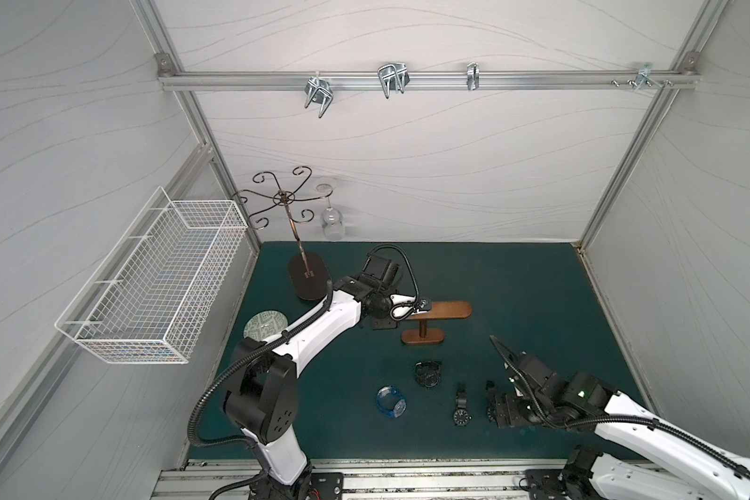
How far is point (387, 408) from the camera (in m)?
0.867
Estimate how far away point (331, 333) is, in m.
0.566
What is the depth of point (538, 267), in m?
1.195
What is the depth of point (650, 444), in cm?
48.0
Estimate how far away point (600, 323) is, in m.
1.052
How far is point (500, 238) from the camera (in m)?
1.229
